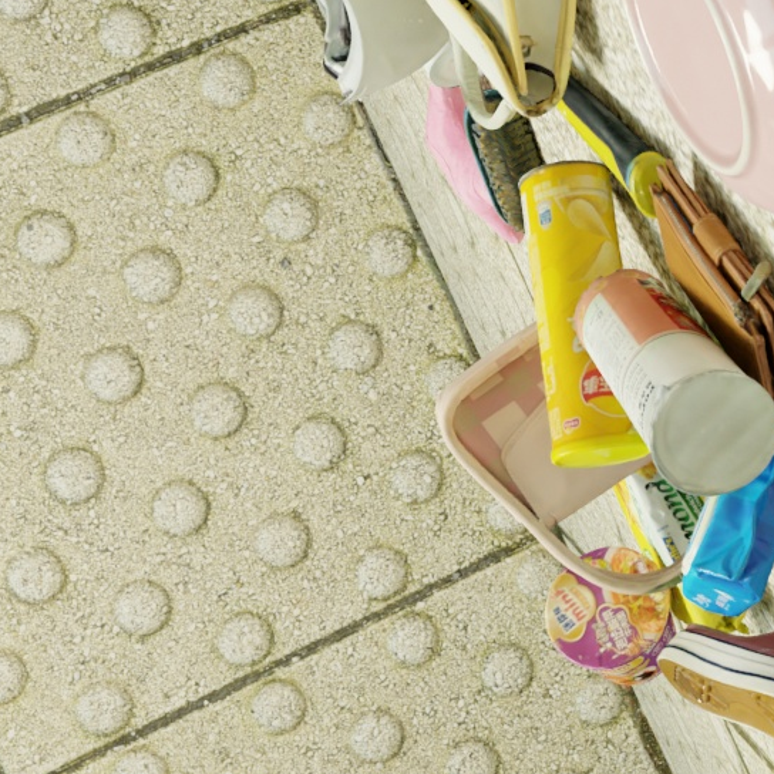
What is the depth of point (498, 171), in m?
1.186
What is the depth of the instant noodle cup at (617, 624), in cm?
116.7
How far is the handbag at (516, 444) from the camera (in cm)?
103.5
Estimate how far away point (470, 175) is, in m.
1.304
